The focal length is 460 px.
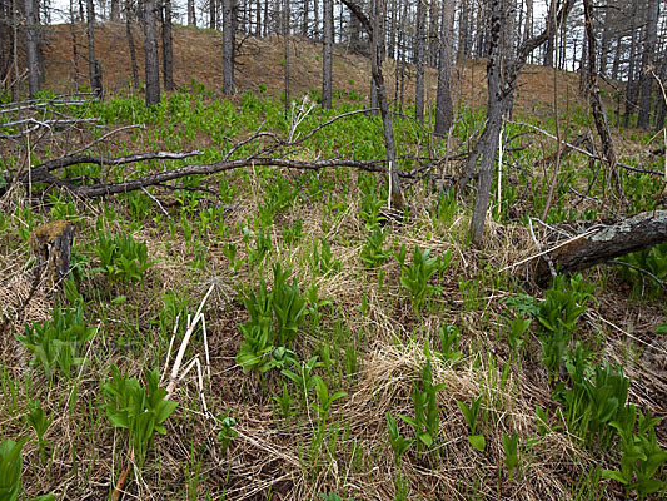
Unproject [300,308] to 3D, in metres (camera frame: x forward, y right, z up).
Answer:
(2.59, -0.18, -0.33)

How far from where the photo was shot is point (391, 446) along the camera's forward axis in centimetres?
217

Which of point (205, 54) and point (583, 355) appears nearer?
point (583, 355)

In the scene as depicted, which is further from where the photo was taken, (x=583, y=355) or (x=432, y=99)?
(x=432, y=99)

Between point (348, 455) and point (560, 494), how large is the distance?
3.12 feet

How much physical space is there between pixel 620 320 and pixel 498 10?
2.29 m

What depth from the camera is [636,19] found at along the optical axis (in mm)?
29297

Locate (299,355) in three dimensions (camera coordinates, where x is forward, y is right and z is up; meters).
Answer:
(2.68, -0.20, -0.61)

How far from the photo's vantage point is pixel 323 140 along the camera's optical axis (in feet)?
27.1

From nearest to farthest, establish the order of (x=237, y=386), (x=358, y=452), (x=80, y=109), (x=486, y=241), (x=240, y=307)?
(x=358, y=452) → (x=237, y=386) → (x=240, y=307) → (x=486, y=241) → (x=80, y=109)

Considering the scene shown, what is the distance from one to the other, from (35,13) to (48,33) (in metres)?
13.0

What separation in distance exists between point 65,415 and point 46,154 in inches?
235

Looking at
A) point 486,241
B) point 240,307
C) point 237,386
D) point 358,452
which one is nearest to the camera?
point 358,452

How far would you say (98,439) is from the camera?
6.81 feet

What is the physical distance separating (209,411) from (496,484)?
1.38 metres

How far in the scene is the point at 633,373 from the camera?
263 cm

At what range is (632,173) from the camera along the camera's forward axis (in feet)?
21.1

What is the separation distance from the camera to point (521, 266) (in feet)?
10.9

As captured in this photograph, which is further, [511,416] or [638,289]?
[638,289]

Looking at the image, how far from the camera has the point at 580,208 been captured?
4.94 meters

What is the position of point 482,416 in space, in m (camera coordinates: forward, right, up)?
(2.28, 0.74, -0.83)

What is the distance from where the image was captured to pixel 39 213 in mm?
4033

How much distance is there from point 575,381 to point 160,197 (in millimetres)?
4199
